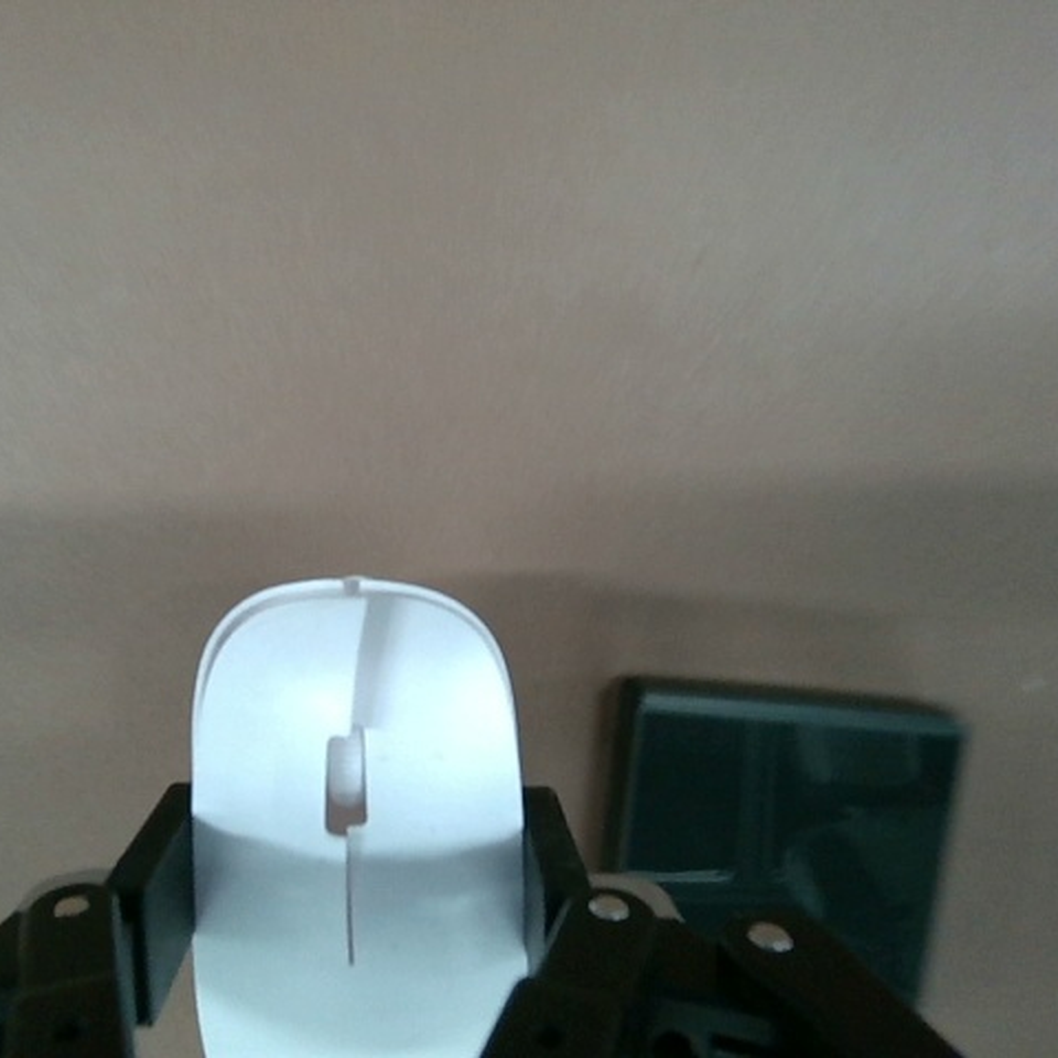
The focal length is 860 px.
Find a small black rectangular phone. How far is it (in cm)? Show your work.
Location: (783, 803)
Opposite edges: (610, 801), (944, 859)
Span in pixels = sqrt((944 - 610)**2 + (859 - 801)**2) = 339 px
Real span ~ 7.2 cm
Distance from the camera = focal length * real span / span in pixels = 860 * 7.2 / 339 = 18.3 cm
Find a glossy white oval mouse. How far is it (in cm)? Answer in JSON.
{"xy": [355, 829], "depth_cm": 13.5}
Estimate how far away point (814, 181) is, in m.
0.184
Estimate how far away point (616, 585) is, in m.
0.194
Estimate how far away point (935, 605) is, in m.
0.193
